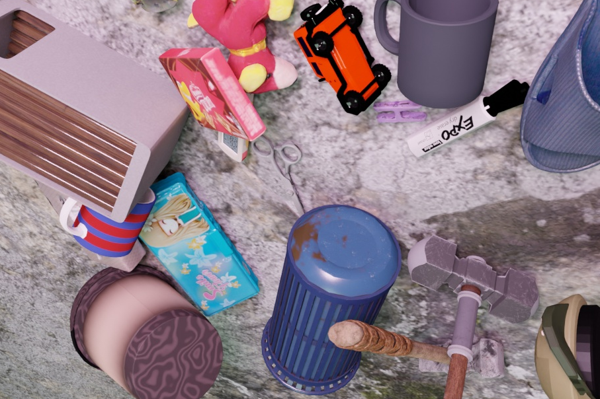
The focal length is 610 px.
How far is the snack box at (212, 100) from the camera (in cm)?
58.9
